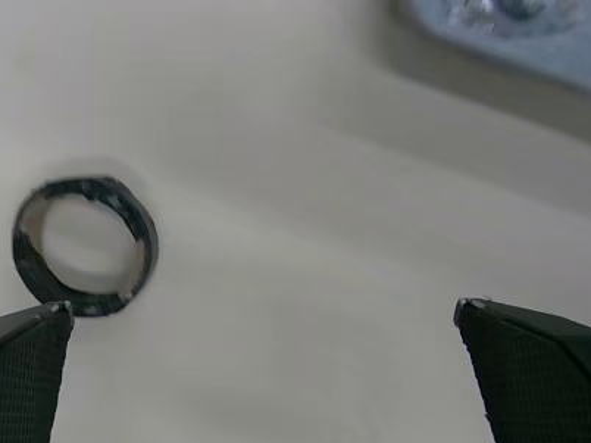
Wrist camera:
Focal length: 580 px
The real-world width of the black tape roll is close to 4.5 centimetres.
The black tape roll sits 17.0 centimetres from the camera.
